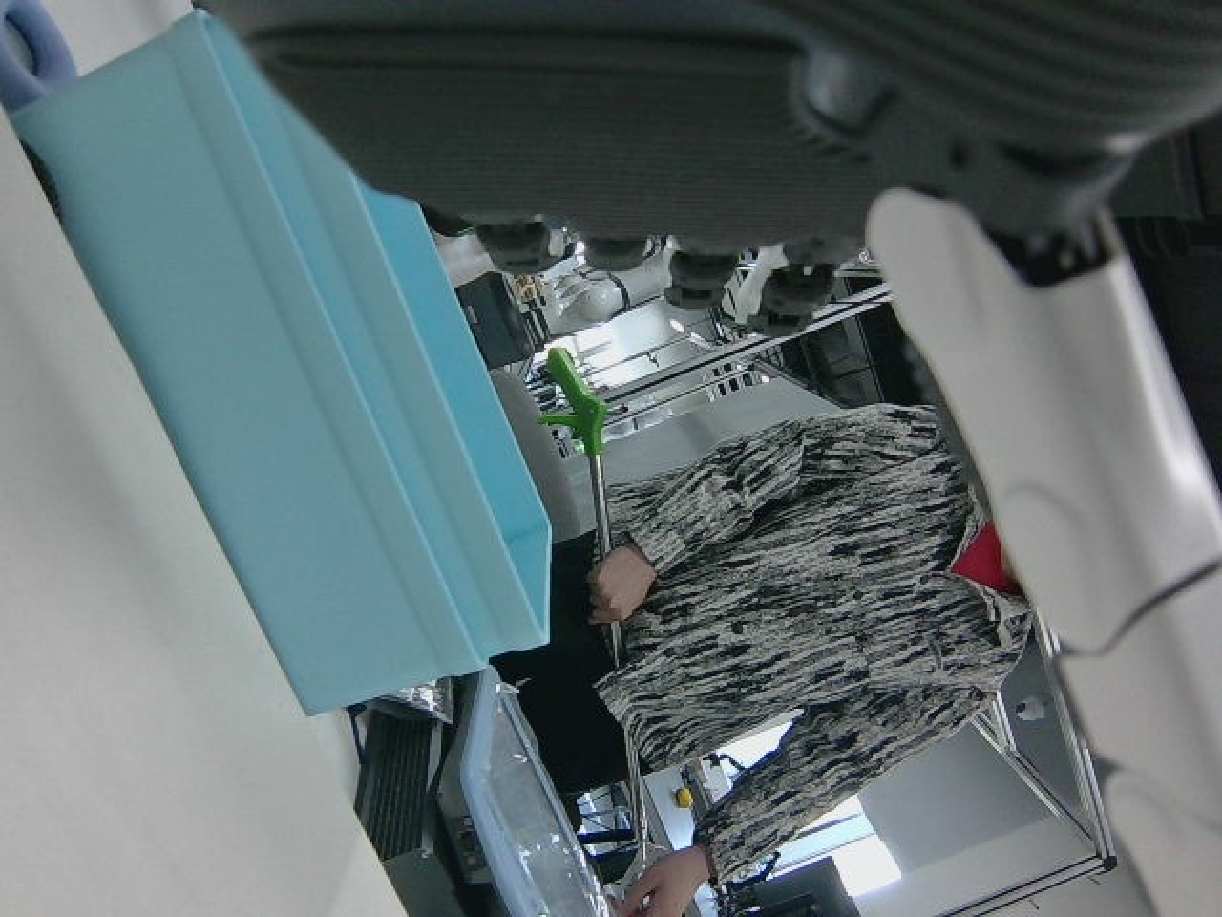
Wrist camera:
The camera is nineteen centimetres above the table.
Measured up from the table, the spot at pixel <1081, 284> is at twenty-three centimetres.
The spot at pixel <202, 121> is seven centimetres above the table.
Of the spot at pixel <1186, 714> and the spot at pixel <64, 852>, the spot at pixel <64, 852> is lower.
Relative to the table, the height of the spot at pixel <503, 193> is nineteen centimetres.
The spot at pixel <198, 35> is eight centimetres above the table.
